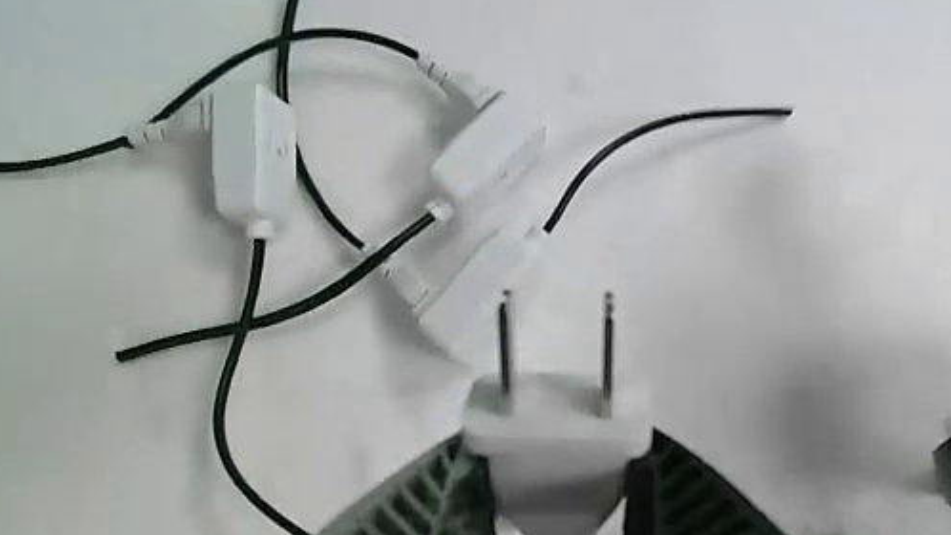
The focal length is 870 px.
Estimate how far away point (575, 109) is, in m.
0.356
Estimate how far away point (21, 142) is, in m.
0.335
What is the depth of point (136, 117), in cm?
34.1
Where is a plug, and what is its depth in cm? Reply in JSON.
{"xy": [251, 117], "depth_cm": 32.0}
